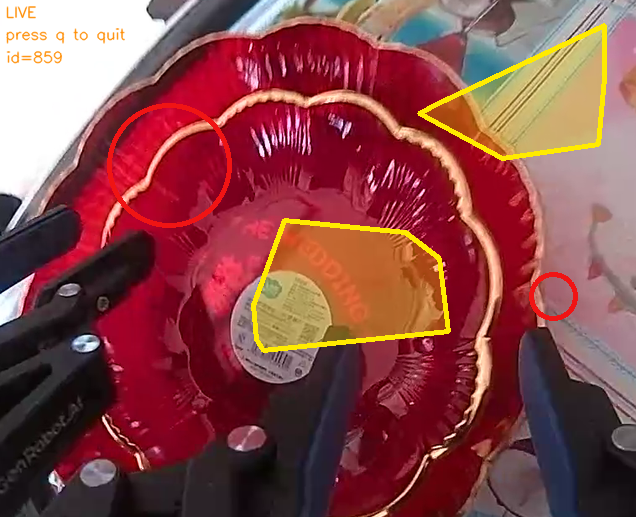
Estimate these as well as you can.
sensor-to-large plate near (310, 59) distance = 191 millimeters.
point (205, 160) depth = 213 millimeters.
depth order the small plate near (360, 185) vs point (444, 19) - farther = Point (444, 19).
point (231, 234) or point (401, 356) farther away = Point (231, 234).
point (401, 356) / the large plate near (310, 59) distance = 117 millimeters.
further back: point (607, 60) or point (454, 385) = Point (607, 60).
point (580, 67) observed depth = 196 millimeters.
